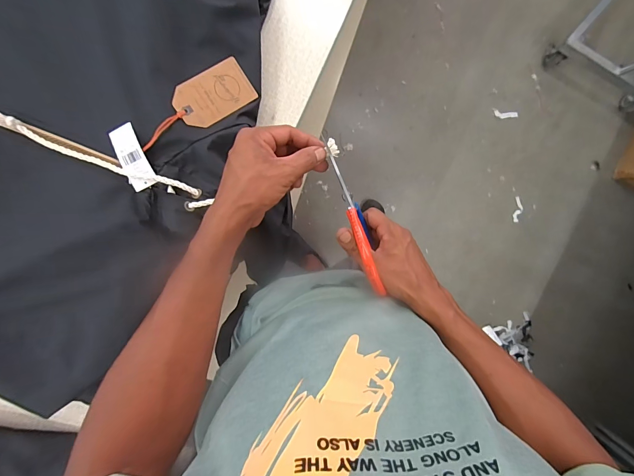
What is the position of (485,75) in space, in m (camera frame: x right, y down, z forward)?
(0.686, -0.659, 1.214)

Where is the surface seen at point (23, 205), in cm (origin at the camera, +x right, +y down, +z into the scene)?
(-35.7, -4.1, 41.5)

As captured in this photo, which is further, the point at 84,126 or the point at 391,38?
the point at 391,38

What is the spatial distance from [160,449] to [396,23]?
1.413 m

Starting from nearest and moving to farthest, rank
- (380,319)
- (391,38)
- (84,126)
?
(380,319) → (84,126) → (391,38)

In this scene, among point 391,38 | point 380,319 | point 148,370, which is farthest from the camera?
point 391,38

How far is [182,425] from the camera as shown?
28.5 centimetres

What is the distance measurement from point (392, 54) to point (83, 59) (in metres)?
1.111

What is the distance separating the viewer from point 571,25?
118.2 centimetres

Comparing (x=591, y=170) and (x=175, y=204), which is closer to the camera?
(x=175, y=204)

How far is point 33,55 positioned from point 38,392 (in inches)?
16.11

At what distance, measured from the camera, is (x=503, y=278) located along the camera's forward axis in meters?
1.326

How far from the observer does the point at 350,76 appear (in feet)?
3.855

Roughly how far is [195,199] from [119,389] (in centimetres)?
22.8

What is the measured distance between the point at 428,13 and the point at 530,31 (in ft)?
1.371

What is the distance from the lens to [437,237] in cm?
128.1

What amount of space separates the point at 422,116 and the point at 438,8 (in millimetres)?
402

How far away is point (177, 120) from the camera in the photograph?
0.413 m

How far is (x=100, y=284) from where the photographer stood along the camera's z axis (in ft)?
1.437

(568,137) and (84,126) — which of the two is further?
(568,137)

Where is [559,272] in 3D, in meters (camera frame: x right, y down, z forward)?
(1.077, 0.150, 1.324)

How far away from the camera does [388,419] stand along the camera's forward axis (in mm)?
202

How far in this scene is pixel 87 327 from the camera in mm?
439
